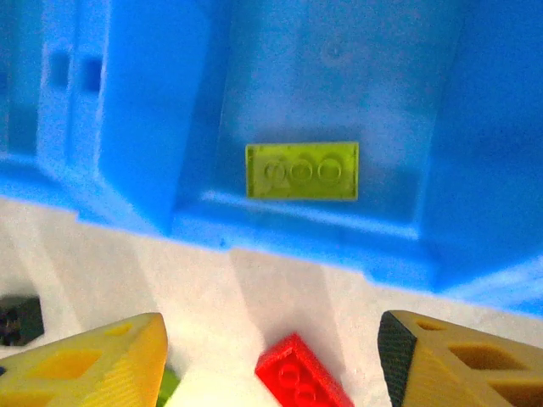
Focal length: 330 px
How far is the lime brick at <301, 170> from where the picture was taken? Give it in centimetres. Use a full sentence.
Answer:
The lime brick at <301, 170> is at a depth of 19.4 centimetres.
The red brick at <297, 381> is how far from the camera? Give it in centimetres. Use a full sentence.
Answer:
The red brick at <297, 381> lies at roughly 20.3 centimetres from the camera.
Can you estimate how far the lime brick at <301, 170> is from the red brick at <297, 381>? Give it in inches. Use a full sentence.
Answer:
A straight line from the red brick at <297, 381> to the lime brick at <301, 170> would be 5.1 inches long.
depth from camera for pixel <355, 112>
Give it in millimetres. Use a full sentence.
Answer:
In this image, the depth of pixel <355, 112> is roughly 193 millimetres.
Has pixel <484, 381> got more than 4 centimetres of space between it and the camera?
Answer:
yes
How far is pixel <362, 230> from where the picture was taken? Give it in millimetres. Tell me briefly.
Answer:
The depth of pixel <362, 230> is 190 millimetres.
